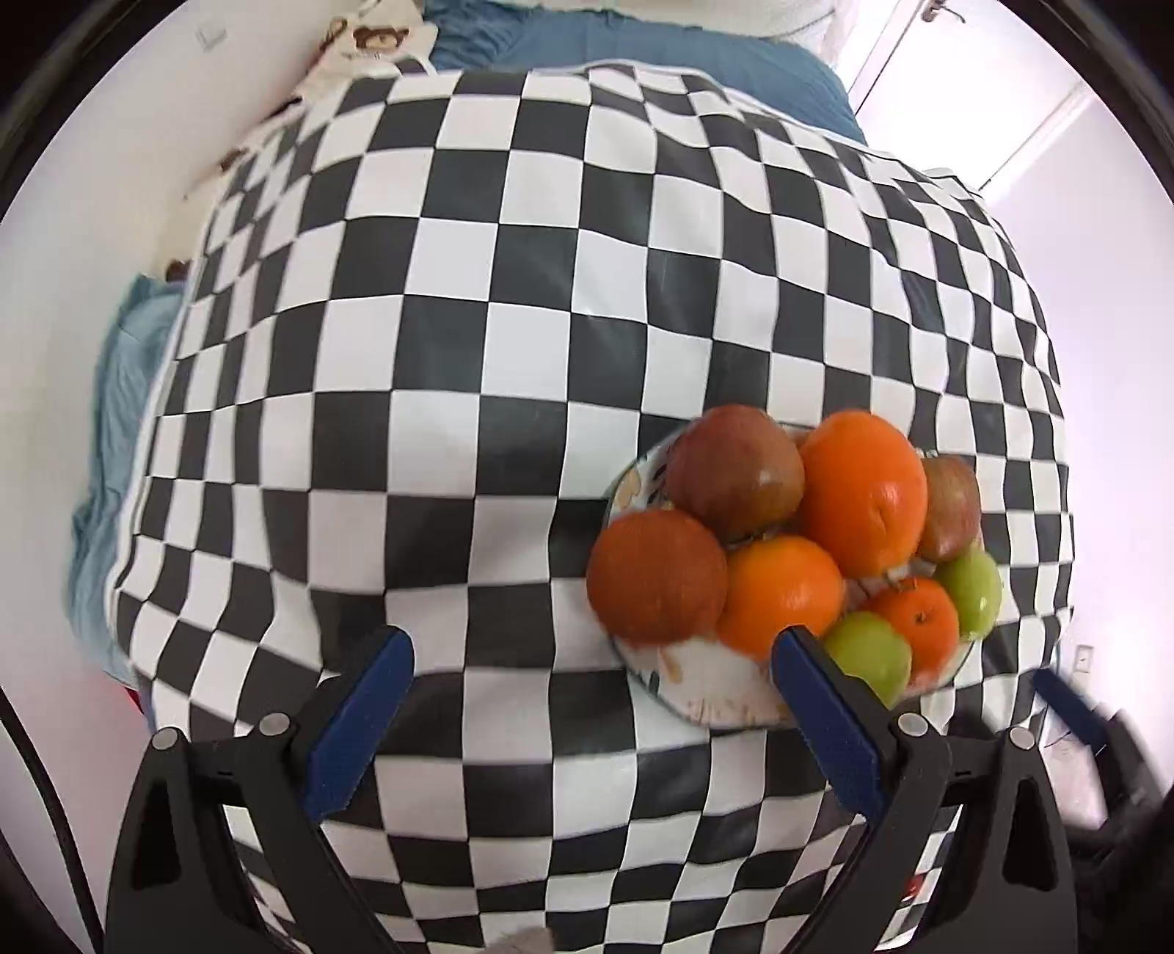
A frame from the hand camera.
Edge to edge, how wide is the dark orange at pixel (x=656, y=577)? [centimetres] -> roughly 5.5 centimetres
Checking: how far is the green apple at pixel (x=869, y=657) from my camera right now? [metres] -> The green apple at pixel (x=869, y=657) sits about 0.157 metres away.
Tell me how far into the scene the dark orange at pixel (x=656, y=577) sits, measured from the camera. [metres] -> The camera is 0.160 metres from the dark orange at pixel (x=656, y=577).
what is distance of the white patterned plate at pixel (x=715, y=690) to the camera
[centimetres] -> It's roughly 19.8 centimetres from the lens.
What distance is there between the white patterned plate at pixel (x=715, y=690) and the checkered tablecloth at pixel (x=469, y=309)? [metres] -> It's about 0.211 metres.
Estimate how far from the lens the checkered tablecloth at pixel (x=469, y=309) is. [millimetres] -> 183 millimetres or so.
